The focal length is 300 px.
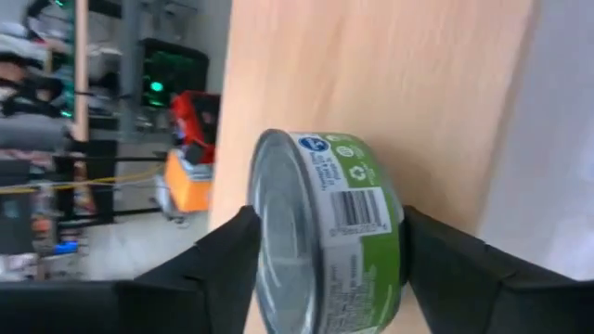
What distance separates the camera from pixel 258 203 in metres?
0.120

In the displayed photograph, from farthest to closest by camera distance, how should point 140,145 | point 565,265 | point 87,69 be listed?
1. point 140,145
2. point 87,69
3. point 565,265

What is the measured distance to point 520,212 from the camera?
220 millimetres

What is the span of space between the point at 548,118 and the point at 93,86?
2961 mm

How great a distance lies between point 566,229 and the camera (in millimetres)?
201

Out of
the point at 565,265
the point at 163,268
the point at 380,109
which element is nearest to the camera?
the point at 163,268

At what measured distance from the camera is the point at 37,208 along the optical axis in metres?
2.134

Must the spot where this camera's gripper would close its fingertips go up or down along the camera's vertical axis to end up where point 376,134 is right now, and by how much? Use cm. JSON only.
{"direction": "up", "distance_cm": 3.5}

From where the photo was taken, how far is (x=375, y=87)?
13.6 cm

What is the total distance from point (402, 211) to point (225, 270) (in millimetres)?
57

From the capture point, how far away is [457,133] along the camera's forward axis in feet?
0.363

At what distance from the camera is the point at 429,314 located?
8.4 cm

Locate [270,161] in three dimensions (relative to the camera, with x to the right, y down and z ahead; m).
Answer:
(-0.011, -0.003, 0.108)

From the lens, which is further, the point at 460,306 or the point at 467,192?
the point at 467,192

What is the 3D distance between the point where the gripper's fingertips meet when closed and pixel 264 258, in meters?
0.030

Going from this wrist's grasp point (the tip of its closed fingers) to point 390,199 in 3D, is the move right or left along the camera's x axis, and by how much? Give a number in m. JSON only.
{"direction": "right", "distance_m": 0.018}

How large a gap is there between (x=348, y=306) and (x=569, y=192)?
20.4 cm

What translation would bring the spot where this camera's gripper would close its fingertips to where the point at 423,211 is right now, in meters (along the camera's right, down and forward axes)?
(0.039, -0.002, 0.010)

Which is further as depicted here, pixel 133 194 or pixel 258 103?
pixel 133 194

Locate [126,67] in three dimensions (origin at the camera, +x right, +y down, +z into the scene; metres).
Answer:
(-1.335, -0.792, 2.297)

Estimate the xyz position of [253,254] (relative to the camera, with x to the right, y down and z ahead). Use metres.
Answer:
(-0.014, 0.026, 0.094)

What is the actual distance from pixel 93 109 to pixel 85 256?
8.643 ft

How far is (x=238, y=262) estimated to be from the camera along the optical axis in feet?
0.261

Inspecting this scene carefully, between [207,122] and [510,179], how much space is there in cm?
194.9

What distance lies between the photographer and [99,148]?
2.522 m

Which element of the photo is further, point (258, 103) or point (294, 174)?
point (258, 103)

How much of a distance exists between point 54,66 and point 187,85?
1.074m
